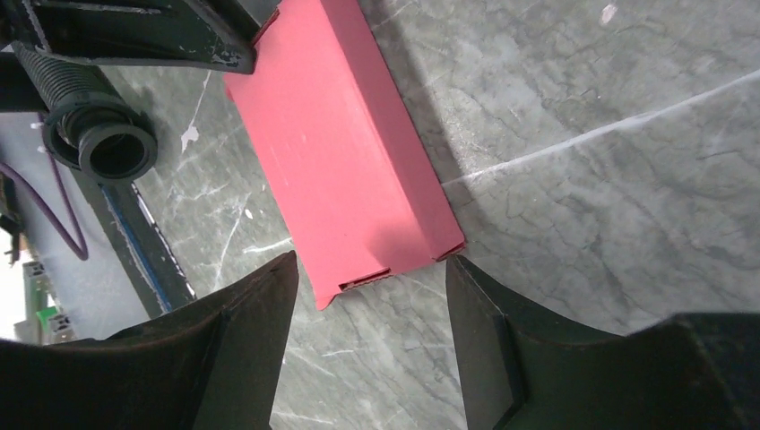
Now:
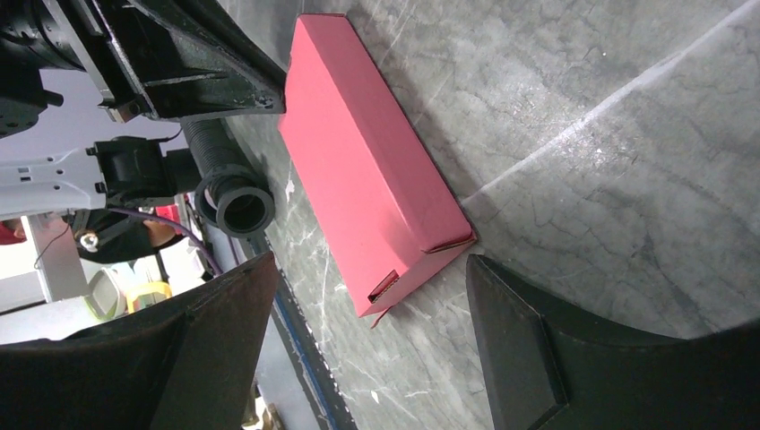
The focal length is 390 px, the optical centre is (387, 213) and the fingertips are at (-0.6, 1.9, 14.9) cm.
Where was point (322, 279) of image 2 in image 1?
[224, 239]
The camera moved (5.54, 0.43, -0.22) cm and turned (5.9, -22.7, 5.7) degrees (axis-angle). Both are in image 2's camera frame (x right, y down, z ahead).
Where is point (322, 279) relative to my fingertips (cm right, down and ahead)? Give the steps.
In image 1: (224, 239)
Lens distortion: small
Without the rotation = (224, 239) rotated by (-5.9, 22.7, -5.7) degrees = (391, 284)
Shift in x = 391 - 322 = 69 px
Pixels from centre = 391 - 387 = 4 px
Depth = (focal length * move right - pixels from centre * move ahead) / shift = (390 * 5.54 - 4 * (-0.22)) / 69 = (2160.6 - (-0.88)) / 69 = 2161.48 / 69 = 31.3 cm
Right of the camera = (x - centre x) * depth / focal length = (322 - 387) * 31.3 / 390 = -5.2 cm
Down from the camera = (y - centre y) * depth / focal length = (279 - 213) * 31.3 / 390 = 5.3 cm
Offset = (right, down, depth) - fingertips = (-5.2, 5.3, 31.3) - (-0.6, 1.9, 14.9) = (-4.6, 3.4, 16.4) cm
Between the fingers? no
